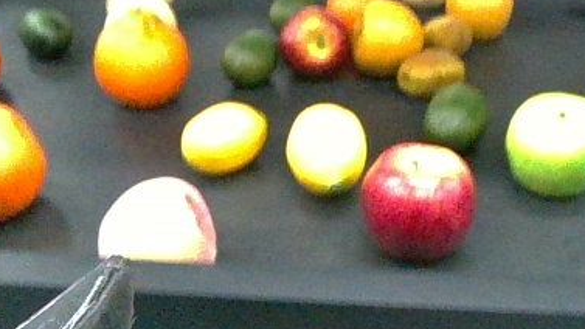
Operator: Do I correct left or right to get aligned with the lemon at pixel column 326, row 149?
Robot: left
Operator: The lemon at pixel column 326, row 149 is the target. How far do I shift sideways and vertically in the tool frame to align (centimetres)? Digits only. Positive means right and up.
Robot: [-1, -19]
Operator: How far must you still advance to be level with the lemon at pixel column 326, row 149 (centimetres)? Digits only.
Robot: 36
